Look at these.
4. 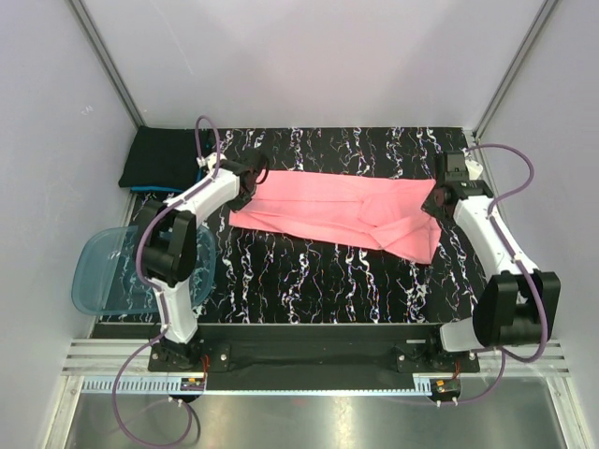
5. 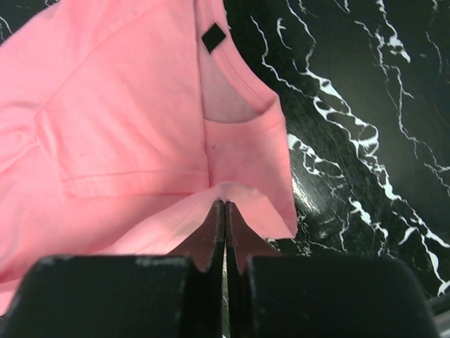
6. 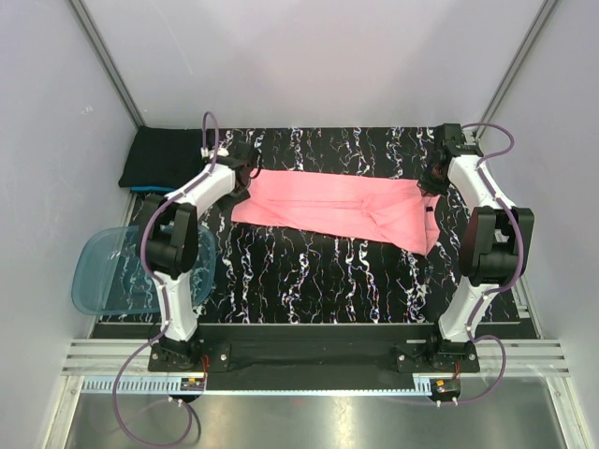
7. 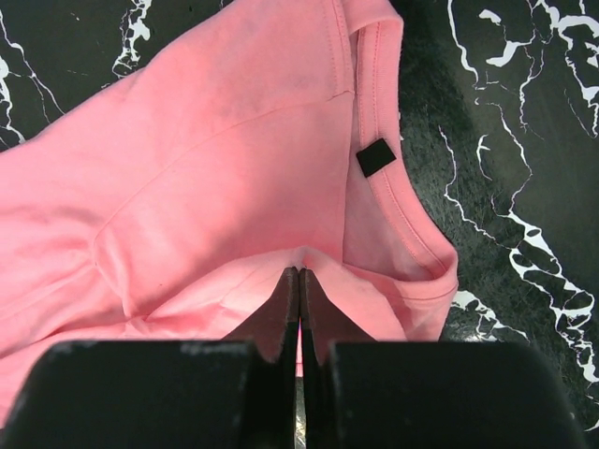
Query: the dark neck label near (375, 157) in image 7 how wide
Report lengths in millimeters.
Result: 20
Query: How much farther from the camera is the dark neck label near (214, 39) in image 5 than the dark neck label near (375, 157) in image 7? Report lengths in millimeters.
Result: 34
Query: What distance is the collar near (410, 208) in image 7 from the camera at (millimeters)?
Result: 226
